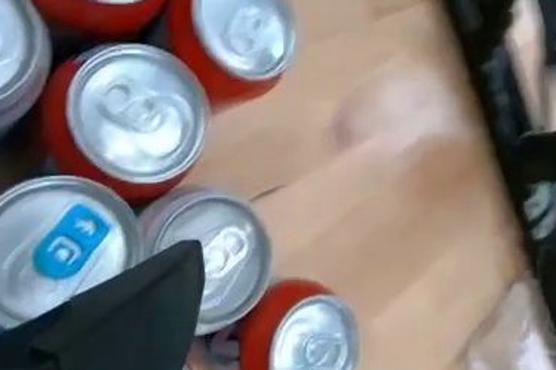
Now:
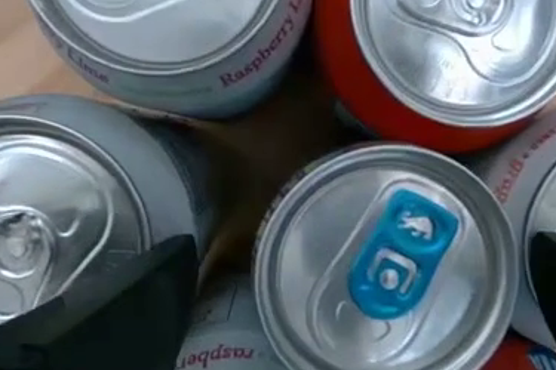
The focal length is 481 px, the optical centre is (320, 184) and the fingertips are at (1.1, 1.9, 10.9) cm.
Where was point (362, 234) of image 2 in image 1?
[48, 226]
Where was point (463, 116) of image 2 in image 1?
[126, 173]
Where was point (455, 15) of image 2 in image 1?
[131, 119]
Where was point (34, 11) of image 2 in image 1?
out of view
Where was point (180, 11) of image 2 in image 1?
out of view
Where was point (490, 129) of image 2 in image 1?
[141, 184]
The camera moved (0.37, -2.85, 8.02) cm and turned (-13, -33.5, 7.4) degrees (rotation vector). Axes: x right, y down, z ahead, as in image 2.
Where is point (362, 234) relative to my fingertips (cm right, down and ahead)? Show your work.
In image 1: (48, 226)
Lens distortion: small
Corrected for the turn = (48, 226) rotated by (13, 33.5, -7.4) degrees = (354, 128)
Parallax in y = 128 - 234 = -106 px
Pixels from centre = 128 - 184 = -56 px
Depth = (focal length · move down - pixels from centre · move ahead) / parallax = (481 · (-2.85) - (-56) · 8.02) / (-106) = (-1370.85 - (-449.12)) / (-106) = -921.73 / (-106) = 8.7 cm
Right of the camera = (x - centre x) · depth / focal length = (362 - 320) · 8.7 / 481 = 0.8 cm
Down from the camera = (y - centre y) · depth / focal length = (234 - 184) · 8.7 / 481 = 0.9 cm
Offset = (right, down, depth) - fingertips = (0.8, 0.9, 8.7) - (1.1, 1.9, 10.9) = (-0.3, -1.0, -2.2) cm
Would the fingertips close on that exact spot? maybe
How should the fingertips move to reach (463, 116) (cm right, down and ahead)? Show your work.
In image 1: (126, 173)
Lens distortion: small
Corrected for the turn = (126, 173) rotated by (13, 33.5, -7.4) degrees = (410, 69)
Parallax in x = 410 - 463 = -53 px
Pixels from centre = 410 - 320 = 90 px
Depth = (focal length · move right - pixels from centre · move ahead) / parallax = (481 · 0.37 - 90 · 8.02) / (-53) = (177.97 - 721.8) / (-53) = -543.83 / (-53) = 10.3 cm
Right of the camera = (x - centre x) · depth / focal length = (463 - 320) · 10.3 / 481 = 3.1 cm
Down from the camera = (y - centre y) · depth / focal length = (116 - 184) · 10.3 / 481 = -1.5 cm
Offset = (right, down, depth) - fingertips = (3.1, -1.5, 10.3) - (1.1, 1.9, 10.9) = (2.0, -3.4, -0.6) cm
Would the fingertips close on that exact spot? no
